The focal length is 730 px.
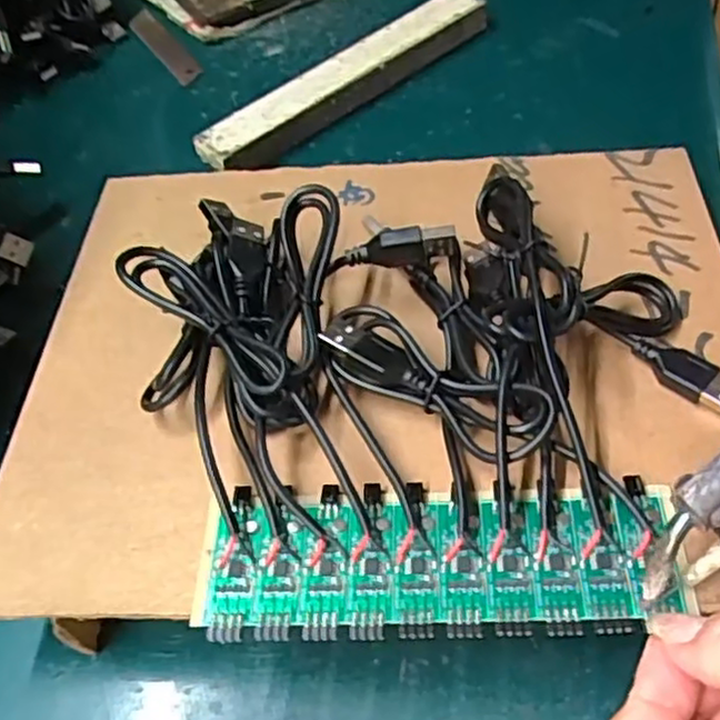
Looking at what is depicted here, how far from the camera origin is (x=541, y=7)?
1.620ft

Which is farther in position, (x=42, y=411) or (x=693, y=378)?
(x=42, y=411)

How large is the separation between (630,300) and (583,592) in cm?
11.8

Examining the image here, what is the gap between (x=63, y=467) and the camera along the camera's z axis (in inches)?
9.81

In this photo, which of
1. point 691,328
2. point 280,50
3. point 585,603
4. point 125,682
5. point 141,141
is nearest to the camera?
point 585,603

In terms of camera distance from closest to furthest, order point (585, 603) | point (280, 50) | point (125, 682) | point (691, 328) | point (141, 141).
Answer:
point (585, 603) < point (125, 682) < point (691, 328) < point (141, 141) < point (280, 50)

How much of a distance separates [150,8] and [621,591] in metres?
0.488

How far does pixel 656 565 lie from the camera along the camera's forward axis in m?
0.188

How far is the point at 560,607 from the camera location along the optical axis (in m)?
0.197

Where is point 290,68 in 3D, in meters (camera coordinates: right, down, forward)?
(-0.041, -0.178, 0.472)

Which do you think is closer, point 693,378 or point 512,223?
point 693,378

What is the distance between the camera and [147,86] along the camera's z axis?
18.39 inches

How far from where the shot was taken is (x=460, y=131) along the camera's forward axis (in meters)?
0.414

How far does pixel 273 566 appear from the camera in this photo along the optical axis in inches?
8.43

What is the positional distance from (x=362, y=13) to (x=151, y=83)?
0.145 m

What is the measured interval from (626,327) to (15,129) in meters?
0.366

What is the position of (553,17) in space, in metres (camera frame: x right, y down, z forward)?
(0.125, -0.217, 0.482)

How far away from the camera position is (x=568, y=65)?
445 mm

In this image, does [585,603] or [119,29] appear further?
[119,29]

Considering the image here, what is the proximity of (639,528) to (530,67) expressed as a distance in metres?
0.325

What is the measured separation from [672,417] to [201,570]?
15.8 centimetres

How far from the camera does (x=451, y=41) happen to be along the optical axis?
460 mm

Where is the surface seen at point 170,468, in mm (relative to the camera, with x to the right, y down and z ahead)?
(-62, 37, 245)
